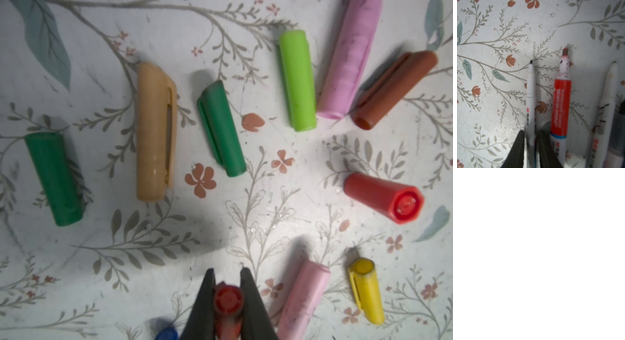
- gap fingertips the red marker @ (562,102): 46 mm
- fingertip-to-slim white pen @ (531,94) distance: 39 mm
